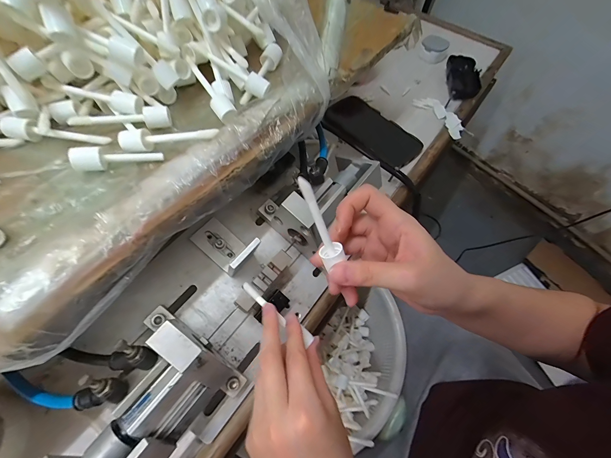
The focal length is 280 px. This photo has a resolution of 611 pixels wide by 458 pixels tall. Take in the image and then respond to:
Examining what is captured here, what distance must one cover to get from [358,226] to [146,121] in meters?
0.211

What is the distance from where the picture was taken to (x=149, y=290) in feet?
0.892

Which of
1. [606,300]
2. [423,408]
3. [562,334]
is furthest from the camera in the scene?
[606,300]

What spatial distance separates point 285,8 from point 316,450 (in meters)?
0.351

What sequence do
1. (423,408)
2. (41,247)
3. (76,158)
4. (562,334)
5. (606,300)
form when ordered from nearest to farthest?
(41,247) → (76,158) → (562,334) → (423,408) → (606,300)

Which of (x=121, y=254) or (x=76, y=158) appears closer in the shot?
(x=121, y=254)

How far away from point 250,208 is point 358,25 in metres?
0.264

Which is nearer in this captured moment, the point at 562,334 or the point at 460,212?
the point at 562,334

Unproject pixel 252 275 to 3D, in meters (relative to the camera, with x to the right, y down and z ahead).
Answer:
(-0.058, 0.051, 0.307)

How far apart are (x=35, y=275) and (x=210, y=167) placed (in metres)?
0.127

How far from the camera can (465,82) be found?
1.892 ft

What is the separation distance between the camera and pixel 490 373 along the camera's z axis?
0.401 metres

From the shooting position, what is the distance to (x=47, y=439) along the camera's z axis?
263 millimetres

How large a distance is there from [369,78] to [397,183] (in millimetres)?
277

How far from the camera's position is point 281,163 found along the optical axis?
31.8cm

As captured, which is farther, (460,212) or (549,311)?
(460,212)

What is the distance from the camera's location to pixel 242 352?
0.282 m

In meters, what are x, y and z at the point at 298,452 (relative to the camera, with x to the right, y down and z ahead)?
(-0.005, 0.143, 0.176)

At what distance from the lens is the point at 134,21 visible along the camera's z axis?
0.804 ft

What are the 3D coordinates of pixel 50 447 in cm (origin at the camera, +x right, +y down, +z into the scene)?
(-24.2, 20.8, 26.2)

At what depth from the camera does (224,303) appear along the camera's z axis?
28.8 cm

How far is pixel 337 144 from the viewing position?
0.463 m

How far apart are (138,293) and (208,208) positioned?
4.70 inches
